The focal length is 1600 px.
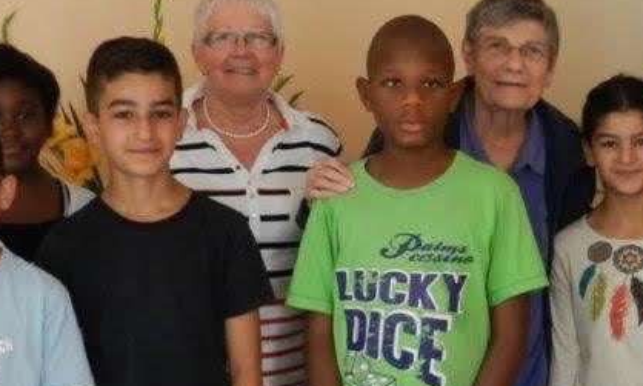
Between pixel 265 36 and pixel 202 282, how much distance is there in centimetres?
63

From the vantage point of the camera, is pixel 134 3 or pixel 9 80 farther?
pixel 134 3

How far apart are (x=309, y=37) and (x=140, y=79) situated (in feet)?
6.06

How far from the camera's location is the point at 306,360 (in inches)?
112

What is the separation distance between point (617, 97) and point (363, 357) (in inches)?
27.3

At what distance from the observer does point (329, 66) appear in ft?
15.0

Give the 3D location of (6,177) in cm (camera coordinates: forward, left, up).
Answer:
(267, 51, 2)

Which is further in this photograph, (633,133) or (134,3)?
(134,3)

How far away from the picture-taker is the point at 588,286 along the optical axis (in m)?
2.95

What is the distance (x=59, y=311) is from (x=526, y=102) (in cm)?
99

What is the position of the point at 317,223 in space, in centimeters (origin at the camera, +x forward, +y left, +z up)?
(283, 1, -5)

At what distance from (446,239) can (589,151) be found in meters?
0.49

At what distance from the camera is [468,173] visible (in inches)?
111

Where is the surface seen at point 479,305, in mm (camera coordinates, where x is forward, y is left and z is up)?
(2793, -277, -197)

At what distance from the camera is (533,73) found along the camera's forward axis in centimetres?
304

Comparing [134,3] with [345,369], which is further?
[134,3]

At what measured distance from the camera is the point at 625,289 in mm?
2920

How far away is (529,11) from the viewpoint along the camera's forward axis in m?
3.06

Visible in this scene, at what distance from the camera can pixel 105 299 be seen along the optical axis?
267 centimetres

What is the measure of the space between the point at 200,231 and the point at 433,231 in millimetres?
403

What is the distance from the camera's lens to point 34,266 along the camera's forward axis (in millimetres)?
2639
